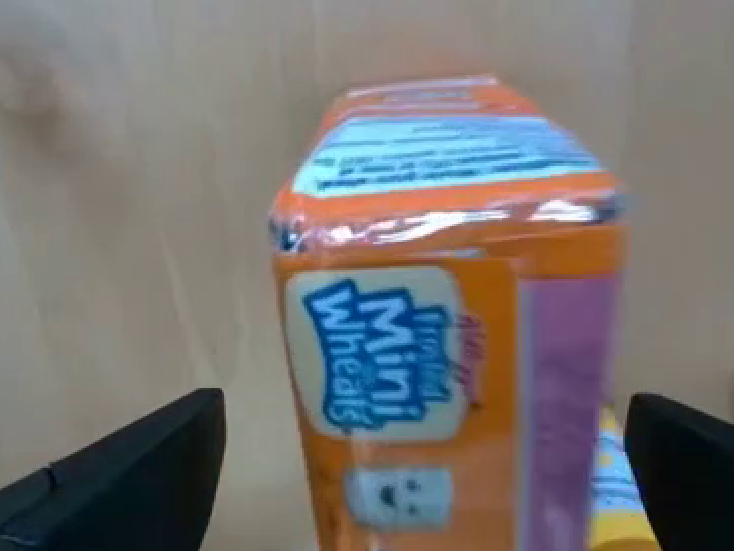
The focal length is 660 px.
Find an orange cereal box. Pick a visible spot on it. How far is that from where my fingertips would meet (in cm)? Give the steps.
Where the fingertips would meet: at (423, 419), depth ≈ 11.0 cm
Orange cereal box: at (448, 237), depth ≈ 7.1 cm
Ahead = object depth − fingertip depth = 7.1 − 11.0 = -3.9 cm
Right of the fingertips ≈ -0.1 cm
Down from the fingertips ≈ -2.7 cm
Distance = √(ahead² + right² + down²) = √((-3.9)² + (-0.1)² + (-2.7)²) = 4.7 cm
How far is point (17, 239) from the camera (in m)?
0.207
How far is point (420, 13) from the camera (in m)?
0.175
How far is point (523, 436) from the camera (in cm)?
8.1
